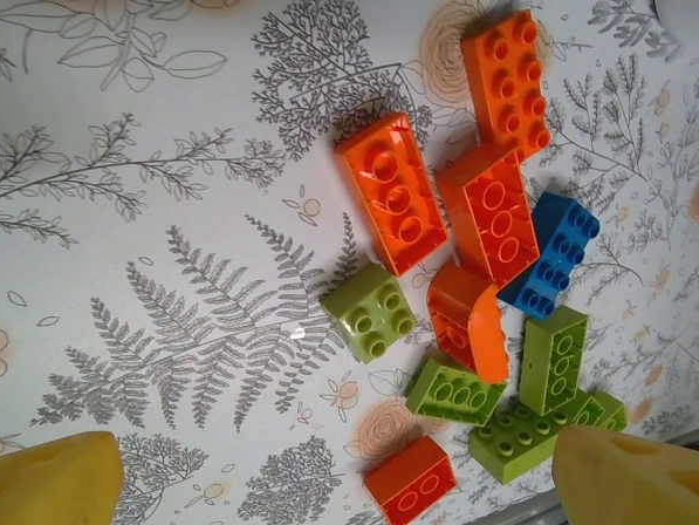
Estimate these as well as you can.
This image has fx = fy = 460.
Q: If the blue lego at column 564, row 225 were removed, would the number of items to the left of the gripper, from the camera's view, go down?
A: no
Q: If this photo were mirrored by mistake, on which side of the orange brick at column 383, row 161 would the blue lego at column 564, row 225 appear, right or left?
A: left
